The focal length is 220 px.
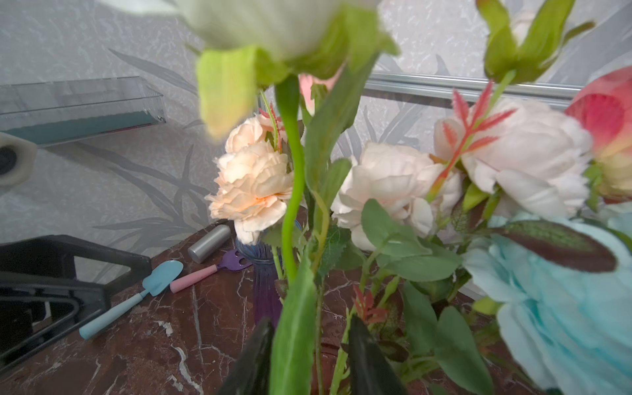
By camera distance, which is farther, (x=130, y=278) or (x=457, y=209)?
(x=130, y=278)

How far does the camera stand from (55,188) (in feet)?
1.55

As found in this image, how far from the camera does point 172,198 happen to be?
0.66 meters

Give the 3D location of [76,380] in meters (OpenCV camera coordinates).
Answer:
(-0.408, 0.297, 0.387)

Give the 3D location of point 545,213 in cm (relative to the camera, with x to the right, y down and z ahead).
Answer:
(9.0, 0.5, 8.4)

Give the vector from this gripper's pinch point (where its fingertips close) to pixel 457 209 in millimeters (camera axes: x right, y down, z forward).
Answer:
(69, -46, 8)

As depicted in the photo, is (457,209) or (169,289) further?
(169,289)

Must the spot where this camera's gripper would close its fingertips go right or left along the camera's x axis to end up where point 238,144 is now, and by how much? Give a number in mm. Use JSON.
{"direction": "left", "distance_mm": 65}

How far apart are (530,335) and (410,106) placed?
457 millimetres

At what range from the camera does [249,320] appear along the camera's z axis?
463 millimetres

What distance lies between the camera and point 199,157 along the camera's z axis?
677 mm

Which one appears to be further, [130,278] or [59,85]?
[59,85]

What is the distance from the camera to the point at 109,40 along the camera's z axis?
1.496 ft

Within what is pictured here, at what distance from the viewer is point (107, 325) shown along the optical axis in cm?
46.1

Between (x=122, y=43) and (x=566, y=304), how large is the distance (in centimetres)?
71.5

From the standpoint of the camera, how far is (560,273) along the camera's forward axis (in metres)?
0.08

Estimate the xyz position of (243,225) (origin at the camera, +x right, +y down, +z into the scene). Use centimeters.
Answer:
(-4.7, 1.8, 16.0)

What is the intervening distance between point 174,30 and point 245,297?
0.61m

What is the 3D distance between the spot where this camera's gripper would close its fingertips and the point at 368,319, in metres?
0.06

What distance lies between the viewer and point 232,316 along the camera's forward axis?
47.0 cm

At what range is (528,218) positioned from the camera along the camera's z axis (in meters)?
0.09

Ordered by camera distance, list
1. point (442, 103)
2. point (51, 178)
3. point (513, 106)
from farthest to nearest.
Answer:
point (51, 178) > point (442, 103) > point (513, 106)

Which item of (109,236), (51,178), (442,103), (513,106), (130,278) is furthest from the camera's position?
(109,236)

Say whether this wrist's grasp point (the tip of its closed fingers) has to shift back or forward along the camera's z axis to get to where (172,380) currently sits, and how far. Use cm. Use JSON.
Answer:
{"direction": "forward", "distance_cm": 29.0}

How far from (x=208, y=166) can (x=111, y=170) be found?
0.24 meters

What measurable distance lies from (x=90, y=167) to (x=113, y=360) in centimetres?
38.2

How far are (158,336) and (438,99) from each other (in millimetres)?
697
